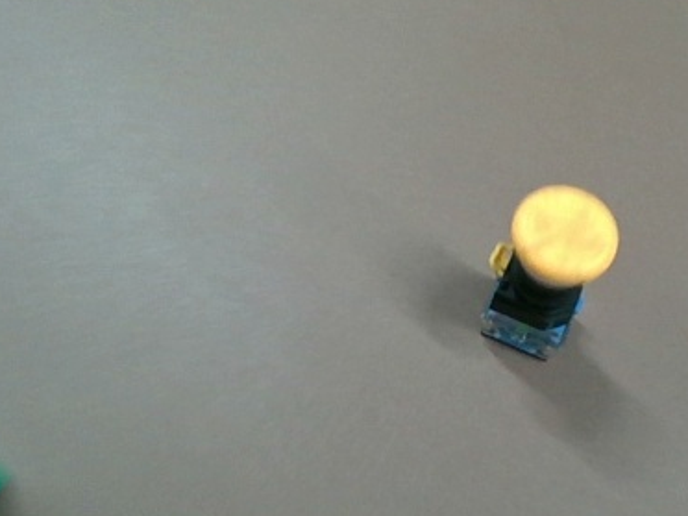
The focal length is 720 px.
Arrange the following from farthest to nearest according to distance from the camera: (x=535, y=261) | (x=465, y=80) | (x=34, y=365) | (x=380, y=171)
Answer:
(x=465, y=80), (x=380, y=171), (x=34, y=365), (x=535, y=261)

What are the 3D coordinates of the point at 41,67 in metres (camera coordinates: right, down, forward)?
(-0.148, -0.094, 0.385)

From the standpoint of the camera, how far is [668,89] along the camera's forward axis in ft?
1.24

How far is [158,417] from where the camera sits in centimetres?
29.0

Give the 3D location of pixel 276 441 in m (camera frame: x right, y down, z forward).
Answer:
(-0.026, 0.072, 0.284)

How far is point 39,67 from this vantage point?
0.39m

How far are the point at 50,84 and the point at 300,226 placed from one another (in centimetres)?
14.9

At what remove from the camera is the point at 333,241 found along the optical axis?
0.33m

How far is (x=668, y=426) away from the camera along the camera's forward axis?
28.1 cm

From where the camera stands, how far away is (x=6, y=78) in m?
0.38

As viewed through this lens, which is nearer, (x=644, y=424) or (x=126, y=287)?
(x=644, y=424)

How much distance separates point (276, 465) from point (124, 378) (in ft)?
0.24

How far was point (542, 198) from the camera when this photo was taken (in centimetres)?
25.8

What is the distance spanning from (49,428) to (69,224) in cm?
9.4

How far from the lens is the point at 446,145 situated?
358mm

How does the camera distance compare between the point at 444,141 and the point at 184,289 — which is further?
the point at 444,141

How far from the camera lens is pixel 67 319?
31.3cm

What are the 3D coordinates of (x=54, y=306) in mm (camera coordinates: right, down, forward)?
(-119, 21, 316)

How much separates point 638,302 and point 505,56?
0.518 feet

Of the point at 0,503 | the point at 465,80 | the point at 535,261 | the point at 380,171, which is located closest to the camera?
the point at 535,261

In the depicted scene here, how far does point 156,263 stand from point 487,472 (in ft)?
0.55

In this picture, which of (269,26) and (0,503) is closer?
(0,503)

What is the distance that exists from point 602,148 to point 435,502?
0.20 metres
